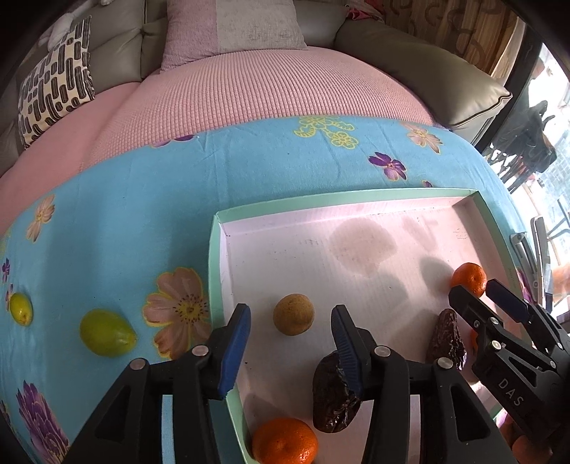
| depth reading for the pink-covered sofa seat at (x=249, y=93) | 278 mm |
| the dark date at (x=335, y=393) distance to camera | 101 mm |
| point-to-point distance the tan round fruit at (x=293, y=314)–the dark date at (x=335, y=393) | 53 mm |
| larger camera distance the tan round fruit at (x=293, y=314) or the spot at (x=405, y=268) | the spot at (x=405, y=268) |
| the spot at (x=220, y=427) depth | 110 mm |
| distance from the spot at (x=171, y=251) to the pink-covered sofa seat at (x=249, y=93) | 279 mm |
